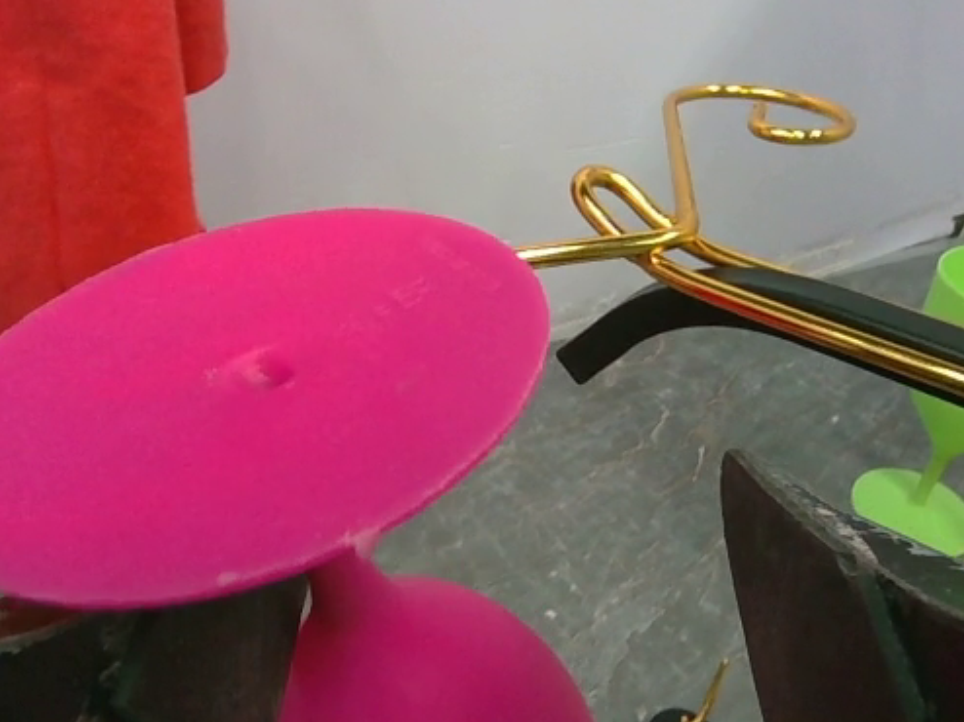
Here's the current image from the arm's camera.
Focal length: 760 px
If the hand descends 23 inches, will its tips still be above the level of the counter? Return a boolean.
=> false
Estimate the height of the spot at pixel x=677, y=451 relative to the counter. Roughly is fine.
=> about 0 inches
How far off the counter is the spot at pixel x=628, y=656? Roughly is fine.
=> about 0 inches
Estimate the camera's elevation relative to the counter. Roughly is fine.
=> about 14 inches
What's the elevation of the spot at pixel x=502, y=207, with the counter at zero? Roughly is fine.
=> about 5 inches
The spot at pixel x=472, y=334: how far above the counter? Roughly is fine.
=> about 12 inches
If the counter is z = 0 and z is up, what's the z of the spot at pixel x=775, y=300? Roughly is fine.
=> about 11 inches
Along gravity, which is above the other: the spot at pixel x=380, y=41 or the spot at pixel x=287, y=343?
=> the spot at pixel x=287, y=343
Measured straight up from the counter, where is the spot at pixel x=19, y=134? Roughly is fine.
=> about 11 inches
